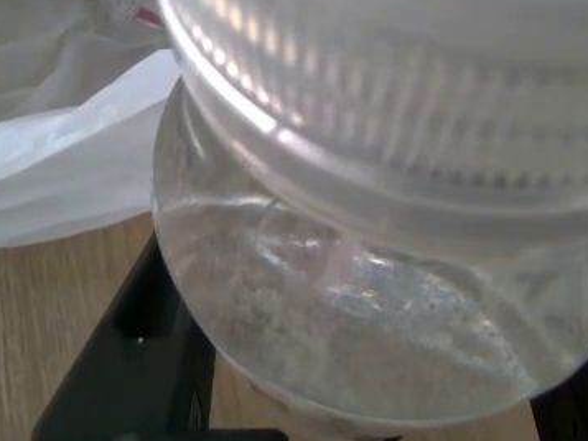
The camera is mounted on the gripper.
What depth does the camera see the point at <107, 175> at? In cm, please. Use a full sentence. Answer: Measured from the camera, the point at <107, 175> is 23.2 centimetres away.
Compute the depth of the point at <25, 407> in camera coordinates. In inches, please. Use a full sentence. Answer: The camera is separated from the point at <25, 407> by 8.6 inches.
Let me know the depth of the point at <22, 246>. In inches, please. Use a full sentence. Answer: Looking through the camera, the point at <22, 246> is about 9.4 inches away.
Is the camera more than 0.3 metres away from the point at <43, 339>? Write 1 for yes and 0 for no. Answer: 0
